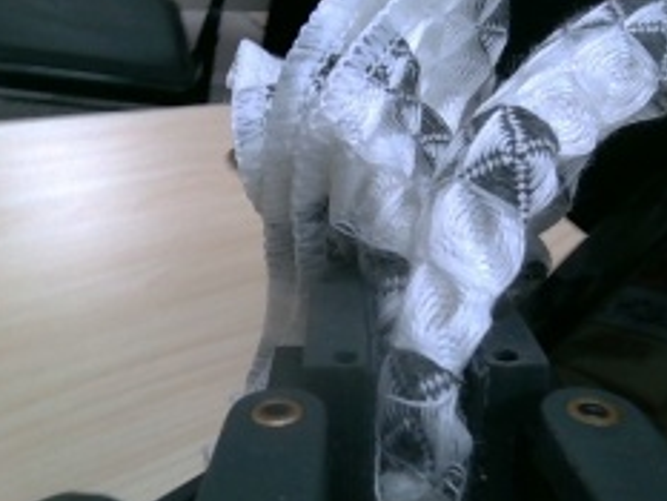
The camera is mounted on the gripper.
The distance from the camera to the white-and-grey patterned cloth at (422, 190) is 8.9 cm.
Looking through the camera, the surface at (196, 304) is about 36.3 cm away.
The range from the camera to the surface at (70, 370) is 30.6 cm.
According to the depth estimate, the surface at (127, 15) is 115.1 cm from the camera.
